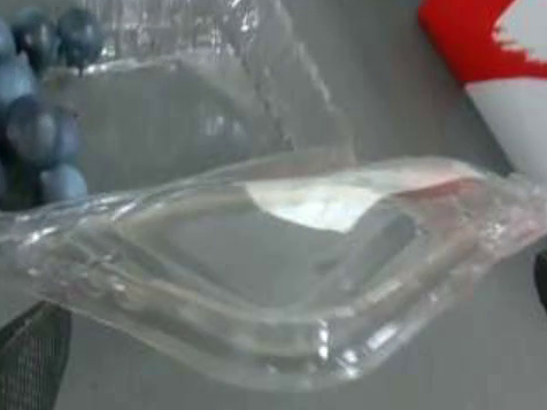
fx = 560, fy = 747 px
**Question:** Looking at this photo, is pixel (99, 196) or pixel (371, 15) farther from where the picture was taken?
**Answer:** pixel (371, 15)

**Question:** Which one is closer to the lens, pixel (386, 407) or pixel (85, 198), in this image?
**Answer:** pixel (85, 198)

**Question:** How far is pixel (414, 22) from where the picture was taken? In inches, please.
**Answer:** 19.4

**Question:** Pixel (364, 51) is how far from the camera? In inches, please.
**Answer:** 16.4

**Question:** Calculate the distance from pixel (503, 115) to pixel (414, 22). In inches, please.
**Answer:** 3.8

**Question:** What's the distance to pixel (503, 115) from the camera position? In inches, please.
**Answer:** 18.4

